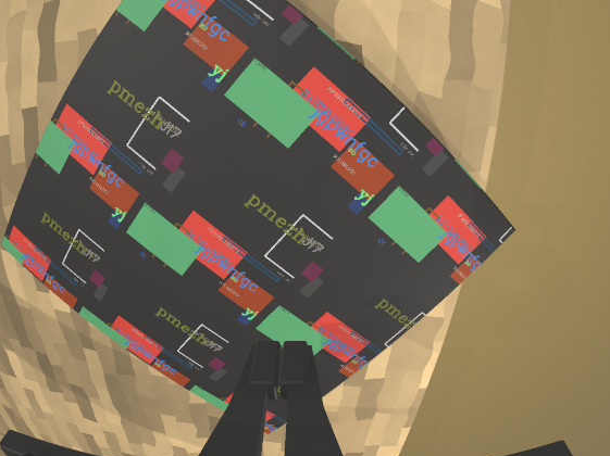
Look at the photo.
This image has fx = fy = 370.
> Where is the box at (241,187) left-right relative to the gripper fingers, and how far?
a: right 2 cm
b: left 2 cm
b
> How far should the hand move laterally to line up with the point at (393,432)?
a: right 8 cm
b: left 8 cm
a
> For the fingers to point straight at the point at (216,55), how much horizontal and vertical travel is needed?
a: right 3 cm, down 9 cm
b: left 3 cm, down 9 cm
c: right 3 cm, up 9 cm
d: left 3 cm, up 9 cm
d
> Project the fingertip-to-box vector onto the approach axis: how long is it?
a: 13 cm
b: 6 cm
b
